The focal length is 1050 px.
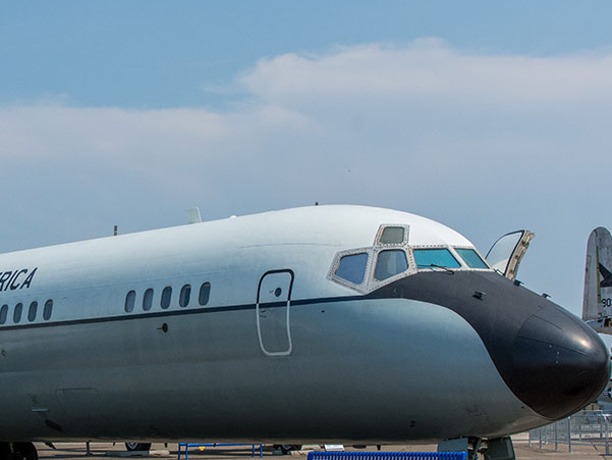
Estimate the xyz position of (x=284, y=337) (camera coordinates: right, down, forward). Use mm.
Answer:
(-272, 1361, 13389)

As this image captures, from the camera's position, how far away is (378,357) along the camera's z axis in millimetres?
12612

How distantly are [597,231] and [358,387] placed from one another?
32550 millimetres

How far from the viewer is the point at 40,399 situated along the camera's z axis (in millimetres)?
16447

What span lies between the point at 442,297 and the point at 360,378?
1392 mm

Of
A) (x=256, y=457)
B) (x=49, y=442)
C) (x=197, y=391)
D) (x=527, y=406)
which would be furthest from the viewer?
(x=256, y=457)

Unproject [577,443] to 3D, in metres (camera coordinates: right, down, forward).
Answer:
(11.16, 8.74, 43.50)

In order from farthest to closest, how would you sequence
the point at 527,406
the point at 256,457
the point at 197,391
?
the point at 256,457 > the point at 197,391 > the point at 527,406

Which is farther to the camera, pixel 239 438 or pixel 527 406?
pixel 239 438

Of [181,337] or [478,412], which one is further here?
[181,337]

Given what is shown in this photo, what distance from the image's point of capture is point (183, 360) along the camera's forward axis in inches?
568

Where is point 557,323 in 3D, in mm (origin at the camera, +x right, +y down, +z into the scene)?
(2885, 1076, 12158)

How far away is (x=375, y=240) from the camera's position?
13488 mm

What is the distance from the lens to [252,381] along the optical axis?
1367 centimetres

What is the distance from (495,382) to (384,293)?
1788 mm

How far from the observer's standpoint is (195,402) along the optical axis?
14406mm

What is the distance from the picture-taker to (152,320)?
14919mm

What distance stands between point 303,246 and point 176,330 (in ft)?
7.39

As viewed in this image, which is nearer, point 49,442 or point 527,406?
point 527,406

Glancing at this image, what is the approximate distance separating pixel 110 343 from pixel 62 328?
121 cm

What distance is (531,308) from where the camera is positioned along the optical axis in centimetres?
1236

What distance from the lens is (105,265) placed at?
16360mm

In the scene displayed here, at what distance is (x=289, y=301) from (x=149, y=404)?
298cm
